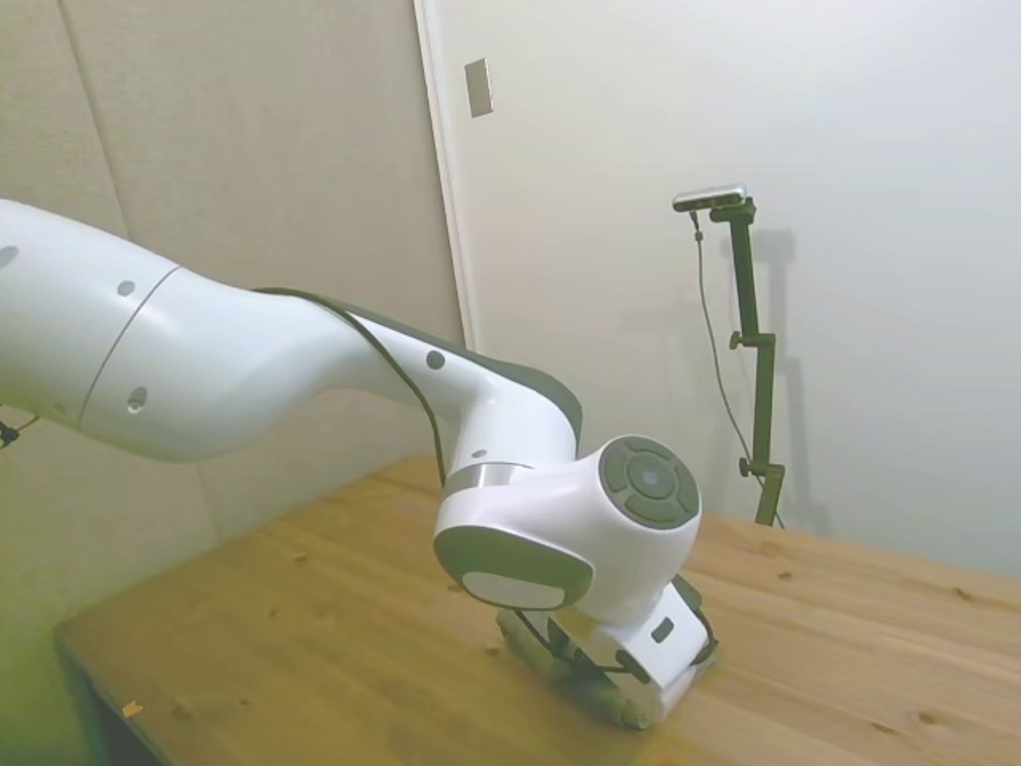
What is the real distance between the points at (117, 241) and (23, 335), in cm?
7.0
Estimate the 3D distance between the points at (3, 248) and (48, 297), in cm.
3.2
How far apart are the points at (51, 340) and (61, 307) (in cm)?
1.7
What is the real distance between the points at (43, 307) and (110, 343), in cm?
3.3
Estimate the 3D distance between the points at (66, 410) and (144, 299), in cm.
7.1
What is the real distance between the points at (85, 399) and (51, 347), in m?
0.030
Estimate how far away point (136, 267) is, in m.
0.335
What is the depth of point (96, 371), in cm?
31.5
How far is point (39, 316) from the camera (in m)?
0.305
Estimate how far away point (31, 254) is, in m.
0.310
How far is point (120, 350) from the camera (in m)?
0.333
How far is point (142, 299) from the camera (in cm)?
32.6
